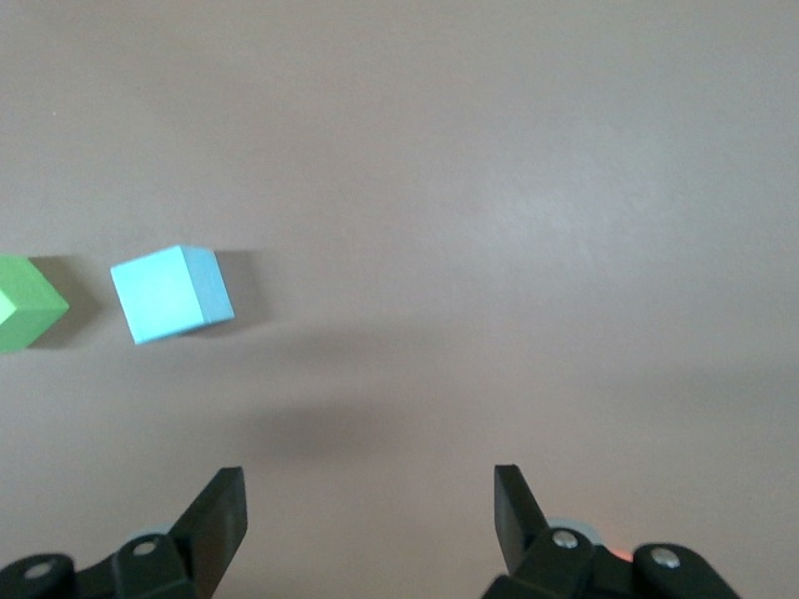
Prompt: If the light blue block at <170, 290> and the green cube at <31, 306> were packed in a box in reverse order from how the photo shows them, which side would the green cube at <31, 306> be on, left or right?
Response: right

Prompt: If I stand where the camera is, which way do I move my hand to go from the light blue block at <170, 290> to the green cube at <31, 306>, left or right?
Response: left

